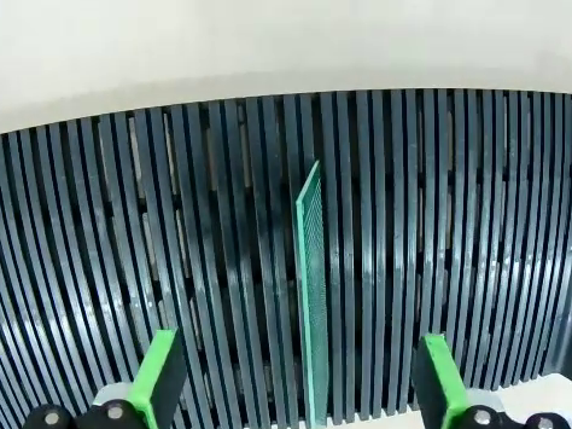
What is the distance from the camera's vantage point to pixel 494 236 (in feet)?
0.67

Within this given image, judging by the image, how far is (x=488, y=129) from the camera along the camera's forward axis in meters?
0.19

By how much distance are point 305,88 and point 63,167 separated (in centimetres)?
11.8

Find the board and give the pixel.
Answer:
(313,271)

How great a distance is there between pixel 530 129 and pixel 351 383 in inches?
6.46

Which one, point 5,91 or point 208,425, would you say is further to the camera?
point 208,425

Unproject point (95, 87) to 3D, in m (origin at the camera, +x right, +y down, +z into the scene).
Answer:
(-0.091, -0.061, 0.188)

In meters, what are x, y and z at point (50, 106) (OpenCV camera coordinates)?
(-0.117, -0.054, 0.187)

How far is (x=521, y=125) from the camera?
0.627 feet

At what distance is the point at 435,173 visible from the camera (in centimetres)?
19.6

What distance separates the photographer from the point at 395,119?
0.606 feet

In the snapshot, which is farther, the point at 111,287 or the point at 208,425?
the point at 208,425

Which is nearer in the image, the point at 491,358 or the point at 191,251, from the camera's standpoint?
the point at 191,251

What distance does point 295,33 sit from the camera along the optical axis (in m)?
0.19

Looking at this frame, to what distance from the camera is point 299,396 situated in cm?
22.1

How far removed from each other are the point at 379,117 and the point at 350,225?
0.05 meters

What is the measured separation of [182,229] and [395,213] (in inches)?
3.86

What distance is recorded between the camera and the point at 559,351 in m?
0.23
